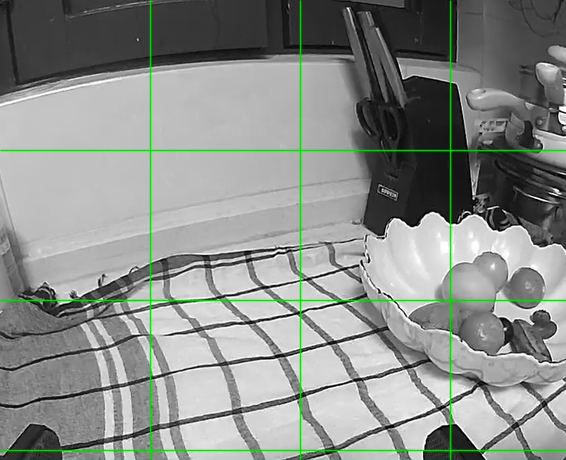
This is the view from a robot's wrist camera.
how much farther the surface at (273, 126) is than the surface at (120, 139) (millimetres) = 83
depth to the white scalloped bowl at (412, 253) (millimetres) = 528
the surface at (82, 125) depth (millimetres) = 493
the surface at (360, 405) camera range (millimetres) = 349
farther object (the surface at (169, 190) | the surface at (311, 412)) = surface at (169, 190)
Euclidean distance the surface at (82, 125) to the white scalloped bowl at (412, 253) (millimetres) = 433
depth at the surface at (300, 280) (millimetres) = 538
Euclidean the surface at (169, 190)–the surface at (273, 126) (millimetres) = 167
